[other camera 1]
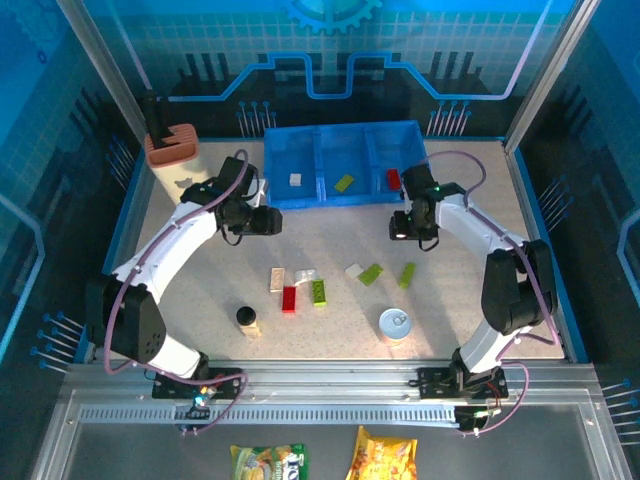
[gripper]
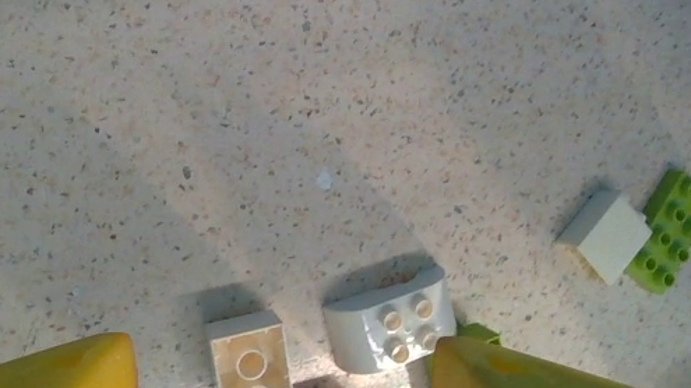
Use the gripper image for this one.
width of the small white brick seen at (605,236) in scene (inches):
1.4
